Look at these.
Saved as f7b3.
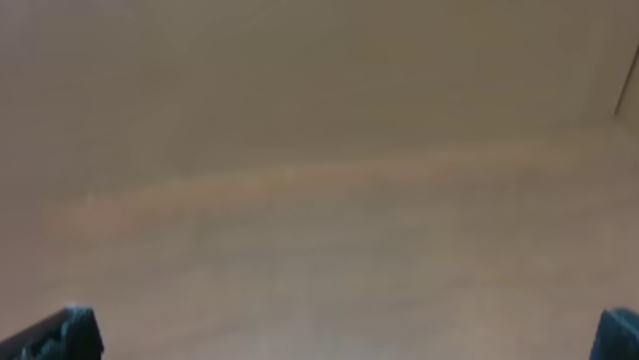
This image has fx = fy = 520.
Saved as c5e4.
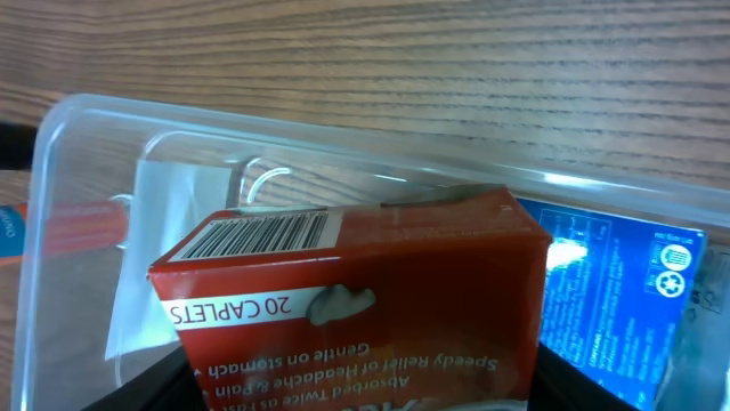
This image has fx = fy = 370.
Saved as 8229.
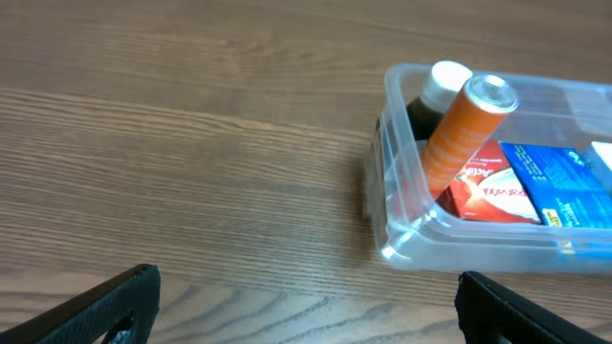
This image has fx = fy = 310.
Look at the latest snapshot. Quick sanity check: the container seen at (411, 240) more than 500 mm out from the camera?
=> no
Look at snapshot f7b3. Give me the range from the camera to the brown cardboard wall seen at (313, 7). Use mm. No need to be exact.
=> approx. 618 mm
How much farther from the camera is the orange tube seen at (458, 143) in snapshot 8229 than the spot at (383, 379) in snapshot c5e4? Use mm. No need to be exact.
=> 100 mm
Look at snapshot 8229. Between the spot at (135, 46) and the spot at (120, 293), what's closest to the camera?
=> the spot at (120, 293)
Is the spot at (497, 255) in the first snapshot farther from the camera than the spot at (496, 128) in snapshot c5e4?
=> yes
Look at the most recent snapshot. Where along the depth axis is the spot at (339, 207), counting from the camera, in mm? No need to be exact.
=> approx. 269 mm
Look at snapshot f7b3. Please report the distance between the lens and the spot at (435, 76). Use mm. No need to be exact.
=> approx. 698 mm
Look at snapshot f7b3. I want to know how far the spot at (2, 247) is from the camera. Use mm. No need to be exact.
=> approx. 682 mm
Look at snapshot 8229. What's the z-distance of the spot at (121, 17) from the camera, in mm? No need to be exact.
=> approx. 369 mm
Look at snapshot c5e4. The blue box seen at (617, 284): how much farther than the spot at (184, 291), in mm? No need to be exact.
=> approx. 66 mm
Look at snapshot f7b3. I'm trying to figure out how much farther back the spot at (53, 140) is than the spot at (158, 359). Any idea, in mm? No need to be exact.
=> approx. 152 mm
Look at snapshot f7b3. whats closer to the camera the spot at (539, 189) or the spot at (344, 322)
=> the spot at (344, 322)
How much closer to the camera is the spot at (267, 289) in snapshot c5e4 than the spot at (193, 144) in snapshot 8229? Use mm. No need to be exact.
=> 217 mm
